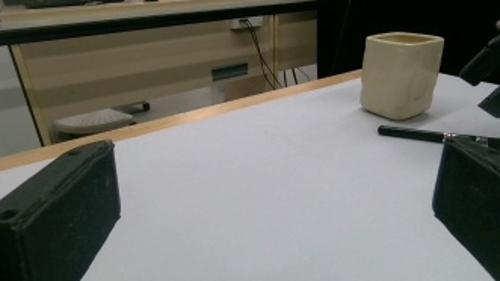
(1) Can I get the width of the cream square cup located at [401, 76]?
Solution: 94 mm.
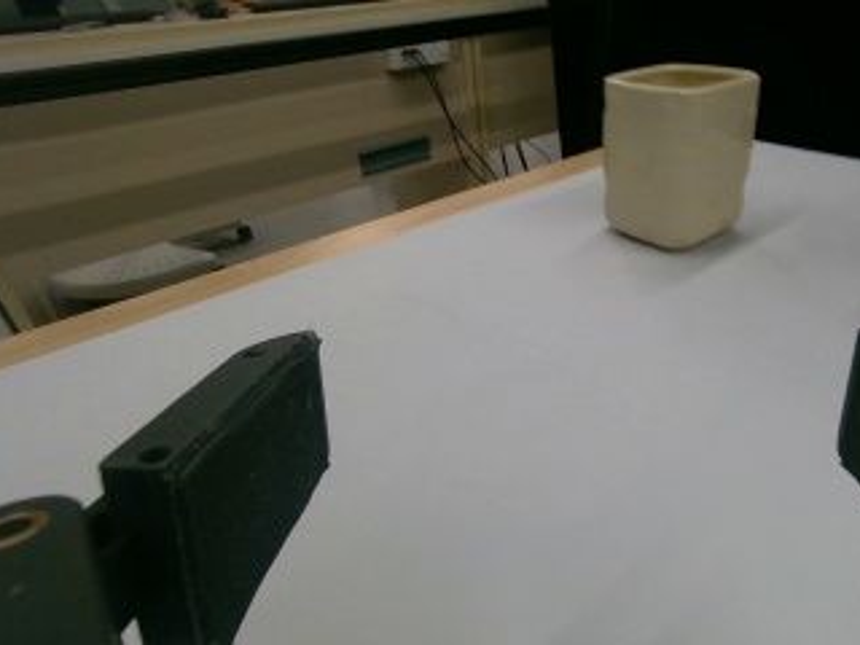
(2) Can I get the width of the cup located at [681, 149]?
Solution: 94 mm.
